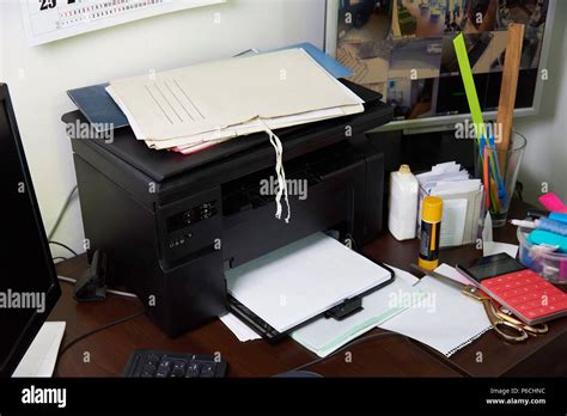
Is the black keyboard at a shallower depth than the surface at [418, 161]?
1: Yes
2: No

1: Yes

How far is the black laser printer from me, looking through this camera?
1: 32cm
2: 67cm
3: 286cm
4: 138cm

4: 138cm

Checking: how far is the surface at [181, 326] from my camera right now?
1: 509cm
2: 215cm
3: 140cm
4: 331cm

3: 140cm

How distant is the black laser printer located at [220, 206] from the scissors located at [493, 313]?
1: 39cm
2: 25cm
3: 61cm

1: 39cm

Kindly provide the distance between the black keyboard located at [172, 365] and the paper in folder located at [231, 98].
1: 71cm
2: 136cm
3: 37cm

3: 37cm

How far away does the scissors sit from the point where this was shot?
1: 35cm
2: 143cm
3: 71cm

2: 143cm

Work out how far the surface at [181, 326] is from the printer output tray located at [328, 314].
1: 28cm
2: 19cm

2: 19cm

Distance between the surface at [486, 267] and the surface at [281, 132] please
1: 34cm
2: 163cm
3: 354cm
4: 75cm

1: 34cm

